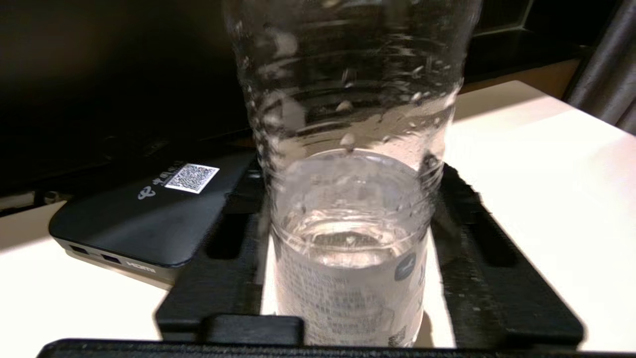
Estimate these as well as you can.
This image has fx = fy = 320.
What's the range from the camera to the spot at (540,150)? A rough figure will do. 25 centimetres
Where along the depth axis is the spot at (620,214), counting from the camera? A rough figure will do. 20 centimetres
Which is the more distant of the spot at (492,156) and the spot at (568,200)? the spot at (492,156)
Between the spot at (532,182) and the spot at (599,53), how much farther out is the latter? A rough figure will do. 30 centimetres
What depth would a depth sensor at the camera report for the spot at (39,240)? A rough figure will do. 19 centimetres
